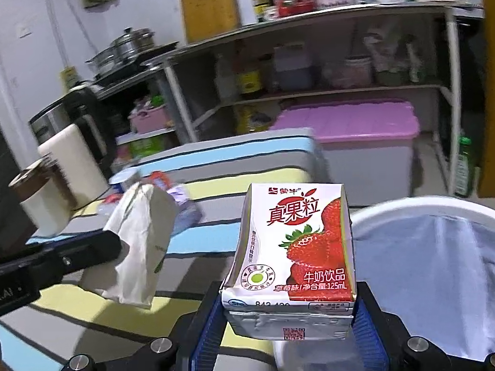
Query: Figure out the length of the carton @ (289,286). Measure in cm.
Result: Approximately 7.2 centimeters.
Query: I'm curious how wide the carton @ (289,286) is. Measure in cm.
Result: Approximately 4.8 centimeters.
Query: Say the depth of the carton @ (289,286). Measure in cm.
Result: Approximately 10.6 centimeters.
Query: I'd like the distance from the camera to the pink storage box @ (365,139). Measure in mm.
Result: Approximately 857 millimeters.
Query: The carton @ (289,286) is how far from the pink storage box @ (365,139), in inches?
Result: Approximately 32.8 inches.
